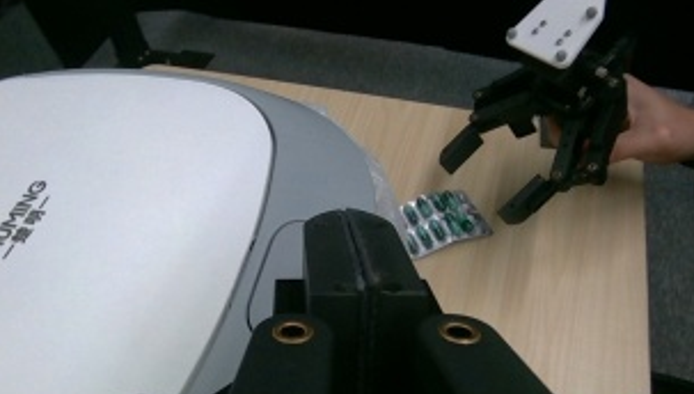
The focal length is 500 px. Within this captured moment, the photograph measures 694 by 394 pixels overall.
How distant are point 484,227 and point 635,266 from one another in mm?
121

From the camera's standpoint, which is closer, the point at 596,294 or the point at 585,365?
the point at 585,365

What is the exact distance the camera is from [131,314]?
0.132m

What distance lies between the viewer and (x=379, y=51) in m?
1.549

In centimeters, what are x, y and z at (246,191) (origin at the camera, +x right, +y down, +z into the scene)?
(-3.4, -0.2, 16.2)

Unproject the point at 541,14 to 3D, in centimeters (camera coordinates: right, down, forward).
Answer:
(13.2, -12.4, 35.8)

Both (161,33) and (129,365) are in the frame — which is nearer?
(129,365)

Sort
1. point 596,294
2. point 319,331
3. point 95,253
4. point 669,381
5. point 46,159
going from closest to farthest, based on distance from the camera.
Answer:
point 319,331
point 95,253
point 46,159
point 596,294
point 669,381

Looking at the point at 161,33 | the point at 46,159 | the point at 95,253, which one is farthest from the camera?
the point at 161,33

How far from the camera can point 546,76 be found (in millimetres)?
375

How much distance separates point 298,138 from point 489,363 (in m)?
0.129

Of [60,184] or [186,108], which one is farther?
[186,108]

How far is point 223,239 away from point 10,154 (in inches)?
3.80

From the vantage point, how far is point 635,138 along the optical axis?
392mm

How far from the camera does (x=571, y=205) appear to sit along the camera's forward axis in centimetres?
47.0

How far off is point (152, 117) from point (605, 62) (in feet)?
1.002

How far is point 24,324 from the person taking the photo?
0.130 m

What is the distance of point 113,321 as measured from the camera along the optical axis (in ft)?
0.428

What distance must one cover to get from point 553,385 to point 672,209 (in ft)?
3.562

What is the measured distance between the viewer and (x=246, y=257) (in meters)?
0.146

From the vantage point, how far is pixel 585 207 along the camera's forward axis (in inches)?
18.42

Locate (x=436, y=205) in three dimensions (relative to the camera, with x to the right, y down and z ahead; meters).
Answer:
(0.080, 0.008, 0.465)
